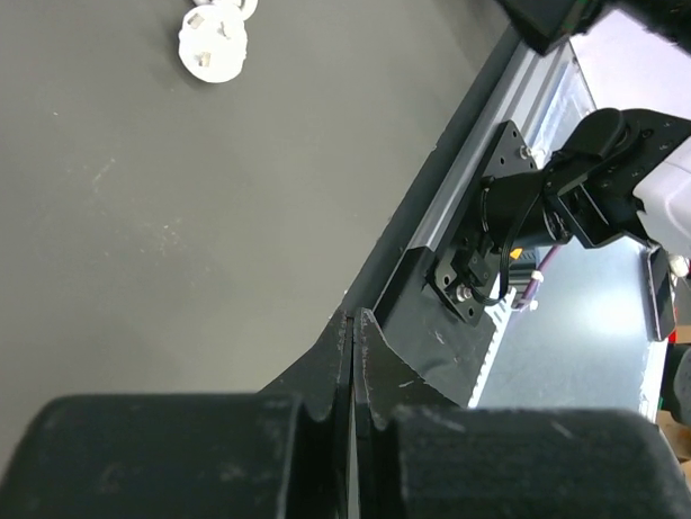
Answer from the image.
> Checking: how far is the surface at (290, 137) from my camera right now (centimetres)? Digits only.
26.0
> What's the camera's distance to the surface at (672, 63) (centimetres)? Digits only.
50.7
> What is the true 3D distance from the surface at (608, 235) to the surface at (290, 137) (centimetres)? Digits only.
24.3
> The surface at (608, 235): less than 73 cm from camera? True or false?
true
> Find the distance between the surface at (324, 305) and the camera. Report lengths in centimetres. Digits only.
27.0
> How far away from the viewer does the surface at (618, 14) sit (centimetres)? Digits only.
49.6
